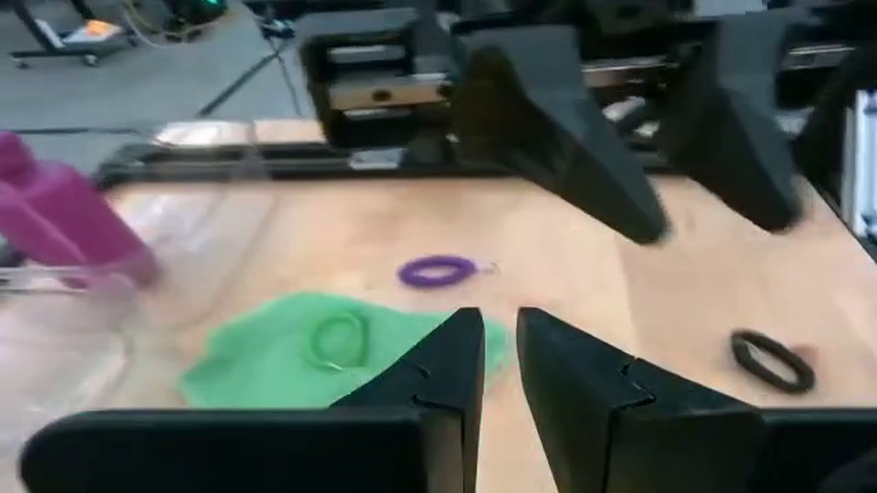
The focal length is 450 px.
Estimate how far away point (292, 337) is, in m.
0.356
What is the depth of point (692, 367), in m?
0.314
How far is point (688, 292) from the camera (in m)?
0.362
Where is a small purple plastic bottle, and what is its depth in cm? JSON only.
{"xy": [62, 226], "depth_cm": 33.5}
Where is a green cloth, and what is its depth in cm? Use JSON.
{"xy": [291, 358], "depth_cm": 34.3}
